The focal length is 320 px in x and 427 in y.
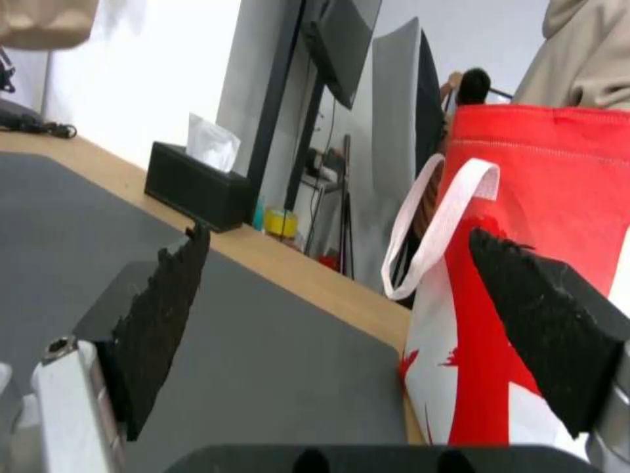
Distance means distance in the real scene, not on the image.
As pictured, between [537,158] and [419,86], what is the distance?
4.946ft

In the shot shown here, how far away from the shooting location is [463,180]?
0.844ft

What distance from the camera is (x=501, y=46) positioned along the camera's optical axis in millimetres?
2562

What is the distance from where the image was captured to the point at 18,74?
3.003ft

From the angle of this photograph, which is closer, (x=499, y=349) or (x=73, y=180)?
(x=499, y=349)

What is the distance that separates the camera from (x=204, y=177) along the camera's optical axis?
0.705m

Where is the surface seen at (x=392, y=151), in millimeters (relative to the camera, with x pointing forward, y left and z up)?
(1875, -456, 373)

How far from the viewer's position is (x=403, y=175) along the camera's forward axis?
1.819 m

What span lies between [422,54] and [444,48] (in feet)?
4.320

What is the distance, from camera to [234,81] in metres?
0.895

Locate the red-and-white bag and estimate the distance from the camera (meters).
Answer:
[544,217], 0.229 meters

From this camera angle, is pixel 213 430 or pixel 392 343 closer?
pixel 213 430

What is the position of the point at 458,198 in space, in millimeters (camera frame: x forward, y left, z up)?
(259, -117, 23)

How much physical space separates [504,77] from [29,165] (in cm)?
300.0

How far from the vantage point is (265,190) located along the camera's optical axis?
1.206m

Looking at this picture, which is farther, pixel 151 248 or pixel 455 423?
pixel 151 248

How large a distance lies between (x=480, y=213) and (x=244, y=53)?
80.9 centimetres

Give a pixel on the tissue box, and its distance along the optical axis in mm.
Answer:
[197, 187], 710 mm

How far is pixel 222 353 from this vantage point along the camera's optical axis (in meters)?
0.385
